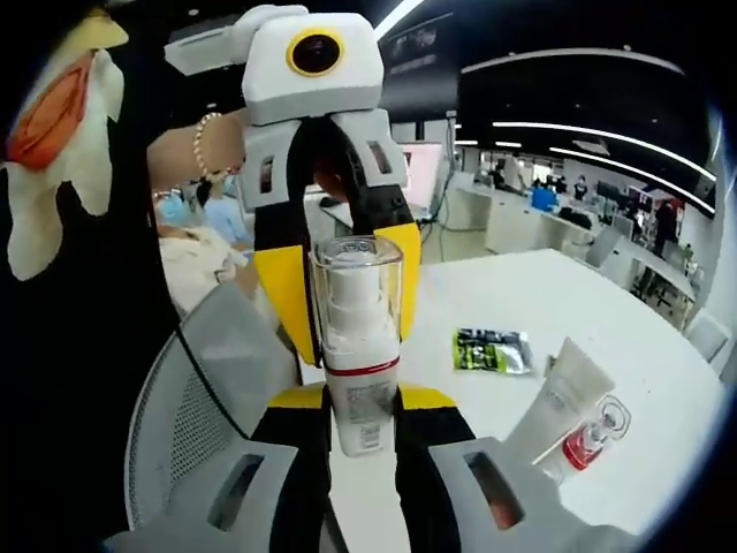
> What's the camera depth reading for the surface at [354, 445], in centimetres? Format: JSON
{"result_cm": 10}
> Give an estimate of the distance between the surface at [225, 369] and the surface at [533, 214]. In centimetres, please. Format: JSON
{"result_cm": 285}
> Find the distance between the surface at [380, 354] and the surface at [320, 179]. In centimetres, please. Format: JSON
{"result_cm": 13}
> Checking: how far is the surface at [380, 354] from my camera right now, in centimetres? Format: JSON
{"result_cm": 8}
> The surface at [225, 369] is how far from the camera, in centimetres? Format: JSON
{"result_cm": 23}
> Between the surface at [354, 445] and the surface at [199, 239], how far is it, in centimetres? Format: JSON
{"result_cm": 86}
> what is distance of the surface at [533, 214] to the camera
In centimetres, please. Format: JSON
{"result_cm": 211}
